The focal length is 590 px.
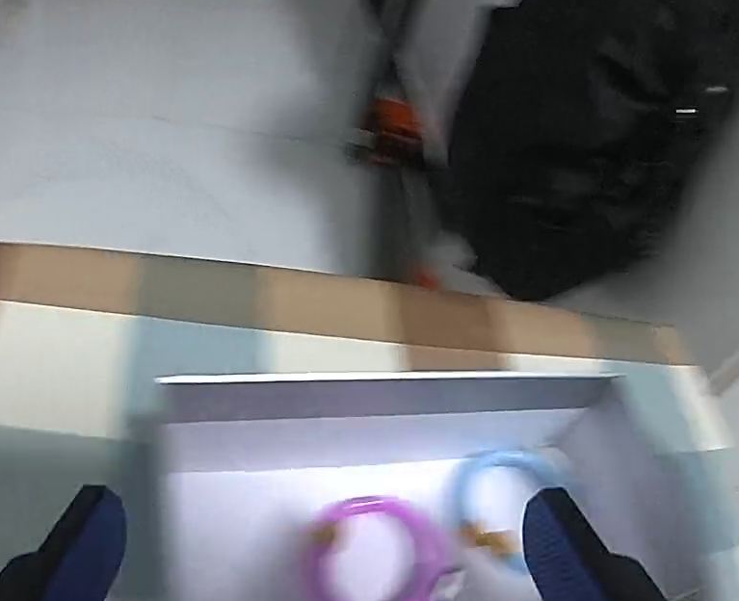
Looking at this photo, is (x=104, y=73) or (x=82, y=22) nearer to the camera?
(x=104, y=73)

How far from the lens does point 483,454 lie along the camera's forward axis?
0.251m

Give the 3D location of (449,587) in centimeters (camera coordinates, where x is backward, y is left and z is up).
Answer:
(-19.5, -3.0, -10.3)

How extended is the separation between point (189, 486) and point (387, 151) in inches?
39.64

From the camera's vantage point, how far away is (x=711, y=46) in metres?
0.355

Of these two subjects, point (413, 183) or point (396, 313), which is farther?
point (413, 183)

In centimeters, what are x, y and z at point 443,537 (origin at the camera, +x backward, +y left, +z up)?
(-21.2, -2.9, -9.0)

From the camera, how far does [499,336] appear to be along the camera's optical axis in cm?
31.9

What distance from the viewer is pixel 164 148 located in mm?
1022

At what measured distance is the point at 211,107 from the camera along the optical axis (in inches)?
45.48

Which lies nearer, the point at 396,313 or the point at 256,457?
the point at 256,457

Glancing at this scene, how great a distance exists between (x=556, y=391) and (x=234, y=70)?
126.4 centimetres

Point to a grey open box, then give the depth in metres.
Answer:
[380,397], 0.205 metres

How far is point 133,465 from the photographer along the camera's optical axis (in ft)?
0.677

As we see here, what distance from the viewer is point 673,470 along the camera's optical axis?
0.292 m

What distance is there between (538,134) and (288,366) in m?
0.334

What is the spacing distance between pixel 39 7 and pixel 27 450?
1.587m

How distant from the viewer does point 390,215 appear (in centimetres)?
106.5

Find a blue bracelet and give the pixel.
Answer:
(501, 488)

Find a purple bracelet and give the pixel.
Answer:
[370, 576]
